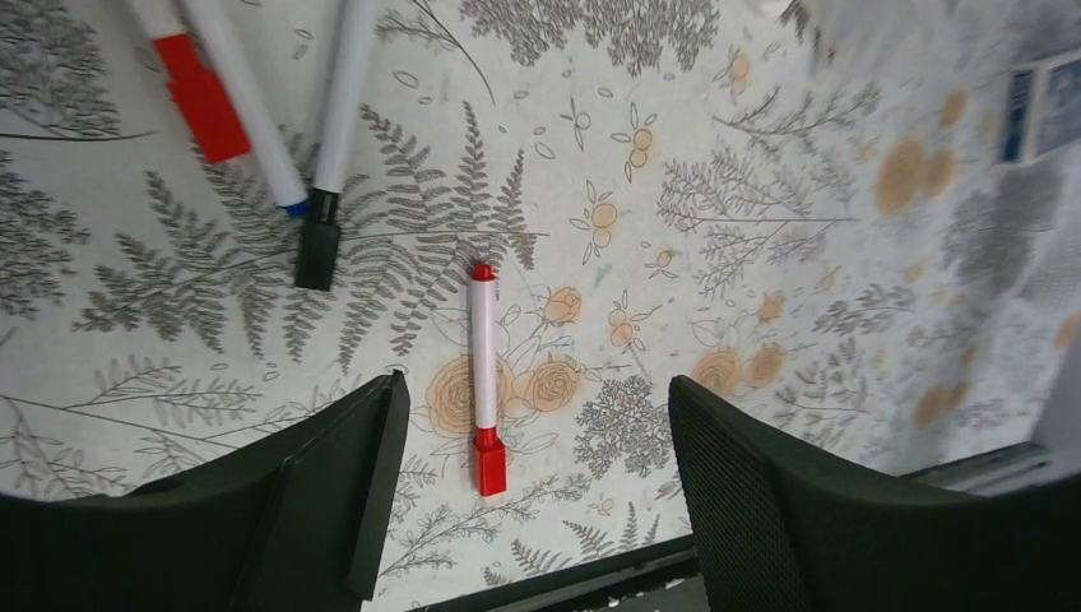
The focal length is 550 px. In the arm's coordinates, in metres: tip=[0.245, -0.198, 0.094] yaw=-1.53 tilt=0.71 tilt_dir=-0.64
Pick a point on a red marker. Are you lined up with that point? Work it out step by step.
Red marker: pixel (483, 380)
Spot straight below the gripper: (436, 295)
Error right in the image ≈ 0.016 m
Error up in the image ≈ -0.039 m
Image right, in the arm's axes = (cos(yaw), sin(yaw)) = (cos(-1.53), sin(-1.53)) = (0.041, -0.999)
Image up, in the arm's axes = (-sin(yaw), cos(yaw)) = (0.999, 0.041)
Move = error right × image right + error up × image up = 0.016 × (0.041, -0.999) + (-0.039) × (0.999, 0.041) = (-0.038, -0.018) m
Goal = tip + move = (0.245, -0.198) + (-0.038, -0.018) = (0.207, -0.216) m
Length of the move = √((-0.038)² + (-0.018)²) = 0.042 m
Lined up (within 0.02 m)? 0.042 ≥ 0.02, so no
